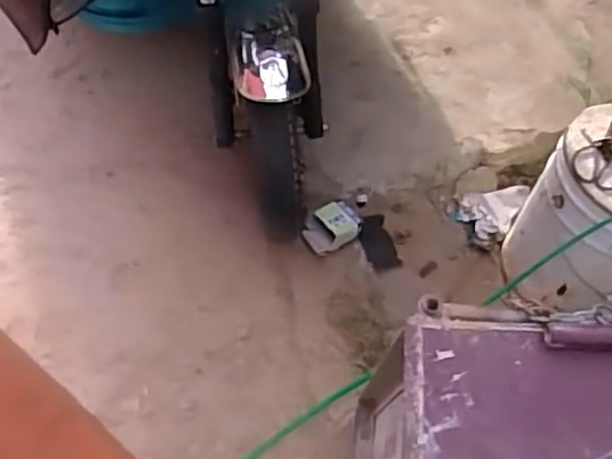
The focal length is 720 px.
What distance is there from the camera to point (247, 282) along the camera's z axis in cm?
155.1

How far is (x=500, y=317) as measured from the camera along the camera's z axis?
582 mm

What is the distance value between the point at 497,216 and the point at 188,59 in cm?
83.8

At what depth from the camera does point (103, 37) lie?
1813 mm

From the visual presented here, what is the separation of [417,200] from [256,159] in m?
0.387

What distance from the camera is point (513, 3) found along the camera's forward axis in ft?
6.138

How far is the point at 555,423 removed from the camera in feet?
1.785

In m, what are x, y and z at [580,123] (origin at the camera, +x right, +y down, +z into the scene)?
(0.519, -0.200, 1.350)

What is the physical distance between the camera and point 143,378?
1.423 meters

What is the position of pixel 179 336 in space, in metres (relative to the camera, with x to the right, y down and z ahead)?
(-0.254, 0.215, 1.470)

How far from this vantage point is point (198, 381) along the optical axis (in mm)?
1419

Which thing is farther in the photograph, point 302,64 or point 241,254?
point 241,254

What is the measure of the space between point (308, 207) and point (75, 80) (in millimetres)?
680

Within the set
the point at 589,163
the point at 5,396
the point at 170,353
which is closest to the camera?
the point at 5,396

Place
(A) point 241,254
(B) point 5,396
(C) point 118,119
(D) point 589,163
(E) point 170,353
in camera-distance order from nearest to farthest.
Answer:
(B) point 5,396 → (D) point 589,163 → (E) point 170,353 → (A) point 241,254 → (C) point 118,119

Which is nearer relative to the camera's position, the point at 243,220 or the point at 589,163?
the point at 589,163

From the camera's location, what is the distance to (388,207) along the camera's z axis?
1.676m

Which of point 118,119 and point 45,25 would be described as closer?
point 45,25

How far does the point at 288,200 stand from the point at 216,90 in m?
0.311

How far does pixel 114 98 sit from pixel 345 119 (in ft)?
1.902

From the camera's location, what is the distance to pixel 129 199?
166.1cm

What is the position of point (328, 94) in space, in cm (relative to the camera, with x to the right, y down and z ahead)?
(5.3, -32.3, 172.6)

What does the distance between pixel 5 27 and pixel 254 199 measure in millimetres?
806
